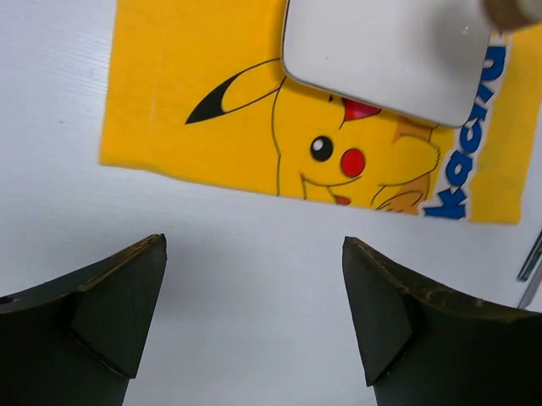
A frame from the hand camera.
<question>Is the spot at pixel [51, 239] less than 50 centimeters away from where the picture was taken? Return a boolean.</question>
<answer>true</answer>
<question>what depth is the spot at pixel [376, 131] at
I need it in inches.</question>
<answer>15.5</answer>
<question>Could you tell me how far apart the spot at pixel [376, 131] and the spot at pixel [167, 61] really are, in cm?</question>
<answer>24.4</answer>
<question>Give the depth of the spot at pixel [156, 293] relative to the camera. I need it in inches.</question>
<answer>5.3</answer>
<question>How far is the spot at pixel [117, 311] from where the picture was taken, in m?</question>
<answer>0.102</answer>
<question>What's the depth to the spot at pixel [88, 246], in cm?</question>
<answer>31.9</answer>
